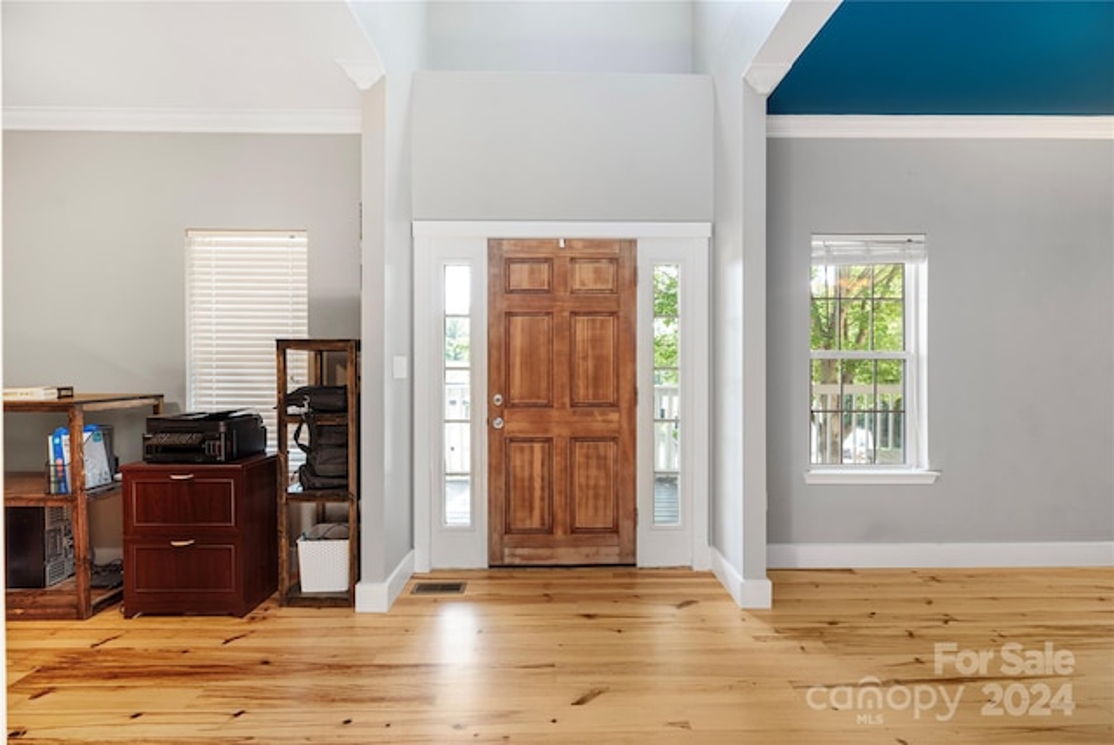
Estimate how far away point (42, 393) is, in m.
3.480
